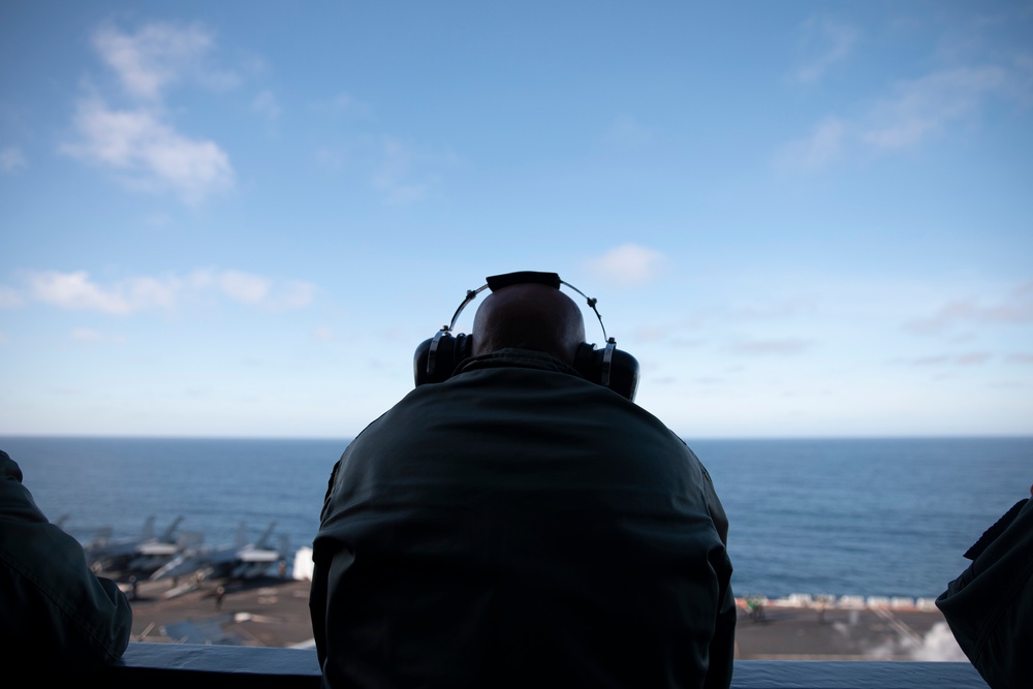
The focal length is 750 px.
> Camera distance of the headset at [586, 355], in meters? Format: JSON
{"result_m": 0.962}
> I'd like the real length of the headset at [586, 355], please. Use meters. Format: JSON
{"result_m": 0.290}
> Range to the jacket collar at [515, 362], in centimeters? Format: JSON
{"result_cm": 79.0}
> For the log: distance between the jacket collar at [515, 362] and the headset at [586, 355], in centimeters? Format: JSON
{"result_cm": 19.4}
